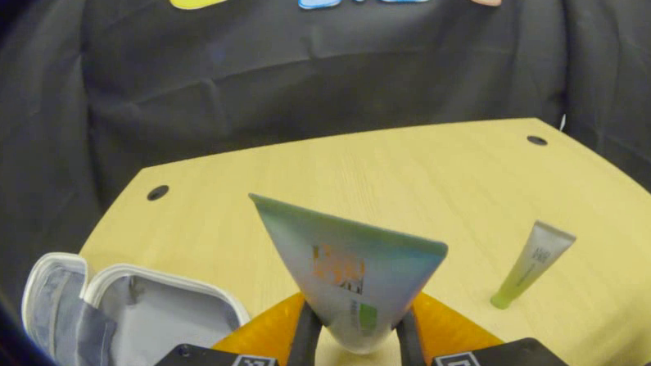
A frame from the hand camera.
range the wooden table at (406, 182) to the wide skin-care tube at (348, 270) (cm) = 37.4
the wide skin-care tube at (348, 270) depth from viewpoint (cm) = 8.1
the slim green-tinted tube at (529, 264) camera depth (cm) = 16.0
estimated 3D distance, pixel (367, 137) to the slim green-tinted tube at (529, 264) (cm) = 49.9
farther one between the wooden table at (406, 182) and pixel (272, 92) = pixel (272, 92)
pixel (466, 24) depth from viewpoint (cm) = 61.1
depth diff pixel (367, 137) - pixel (225, 329) (cm) = 38.8
range to pixel (207, 137) (cm) = 83.8
